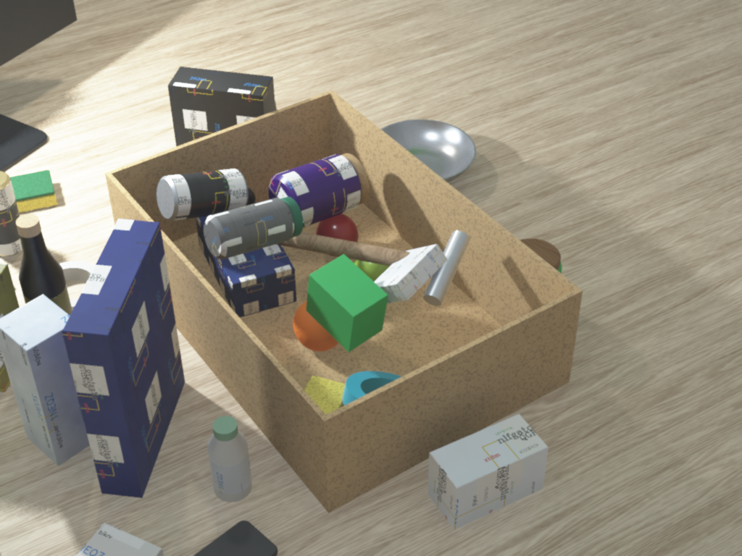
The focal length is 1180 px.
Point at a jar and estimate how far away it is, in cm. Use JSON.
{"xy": [323, 187], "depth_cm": 175.3}
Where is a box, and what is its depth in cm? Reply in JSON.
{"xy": [411, 273], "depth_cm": 157.6}
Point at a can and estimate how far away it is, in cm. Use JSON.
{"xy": [201, 194], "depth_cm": 171.3}
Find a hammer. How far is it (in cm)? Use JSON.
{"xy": [389, 257], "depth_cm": 165.1}
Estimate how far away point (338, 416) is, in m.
1.37
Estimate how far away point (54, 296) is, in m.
1.61
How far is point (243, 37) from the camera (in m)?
2.38
